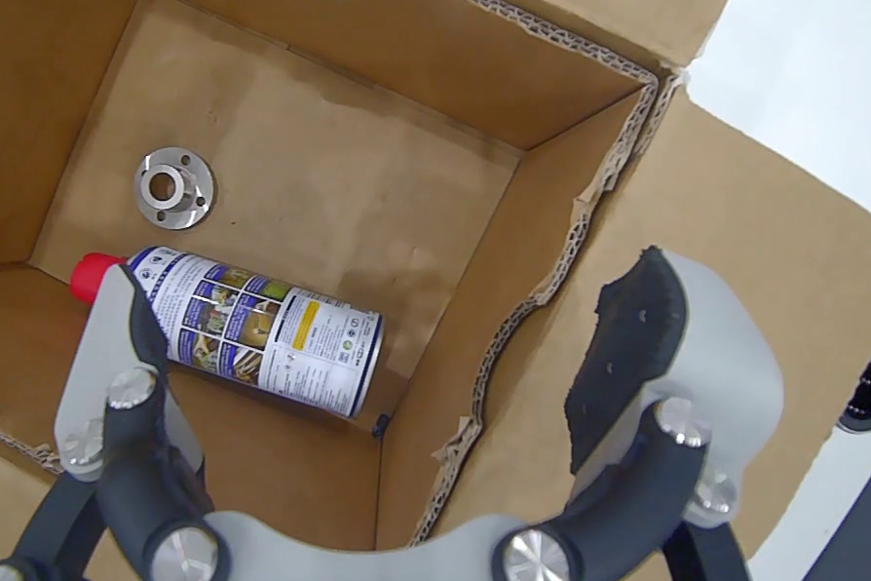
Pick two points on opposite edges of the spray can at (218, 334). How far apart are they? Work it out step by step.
Real span ≈ 6.2 cm
Endpoints: (207, 372), (240, 268)
Span in pixels = sqrt((240 - 207)^2 + (372 - 268)^2) = 109 px
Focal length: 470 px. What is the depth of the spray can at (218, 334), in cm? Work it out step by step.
Distance = focal length * real span / span in pixels = 470 * 6.2 / 109 = 26.7 cm
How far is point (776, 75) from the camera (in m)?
0.300
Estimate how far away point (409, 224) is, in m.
0.313
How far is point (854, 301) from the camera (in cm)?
15.6
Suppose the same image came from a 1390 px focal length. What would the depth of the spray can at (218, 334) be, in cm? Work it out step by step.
Distance = focal length * real span / span in pixels = 1390 * 6.2 / 109 = 79.1 cm
